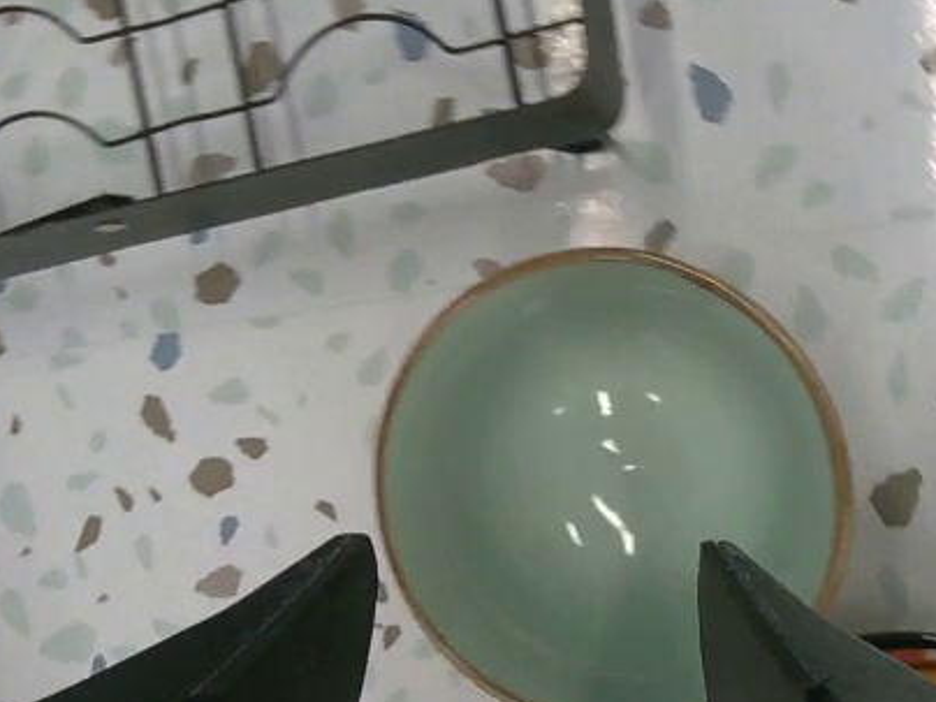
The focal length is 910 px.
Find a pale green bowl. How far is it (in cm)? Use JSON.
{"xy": [603, 413], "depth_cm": 25.3}
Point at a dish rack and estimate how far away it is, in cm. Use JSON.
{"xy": [110, 52], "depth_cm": 32.6}
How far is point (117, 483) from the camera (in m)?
0.34
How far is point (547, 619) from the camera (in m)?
0.25
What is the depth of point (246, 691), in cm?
9.0
